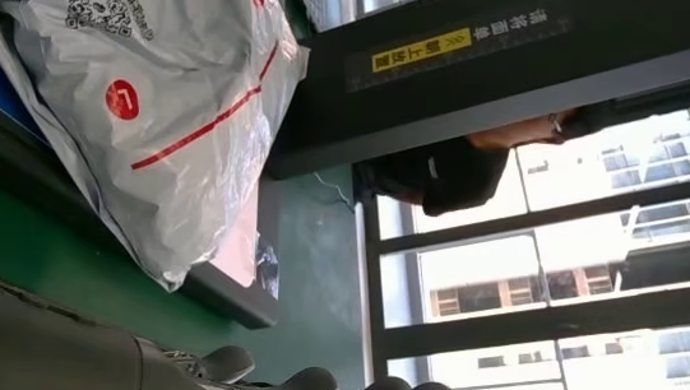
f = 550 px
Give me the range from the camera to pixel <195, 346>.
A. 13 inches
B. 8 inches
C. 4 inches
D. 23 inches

A

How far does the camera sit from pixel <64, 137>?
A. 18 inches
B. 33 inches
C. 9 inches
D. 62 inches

C

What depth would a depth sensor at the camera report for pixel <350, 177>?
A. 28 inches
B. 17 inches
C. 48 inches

A

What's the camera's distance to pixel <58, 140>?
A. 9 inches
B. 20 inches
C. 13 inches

A

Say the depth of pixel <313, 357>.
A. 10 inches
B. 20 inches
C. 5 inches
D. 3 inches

B

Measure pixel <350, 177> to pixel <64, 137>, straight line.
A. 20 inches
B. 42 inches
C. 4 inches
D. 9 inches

A

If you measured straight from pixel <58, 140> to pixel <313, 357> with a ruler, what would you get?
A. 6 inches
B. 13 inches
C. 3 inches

B

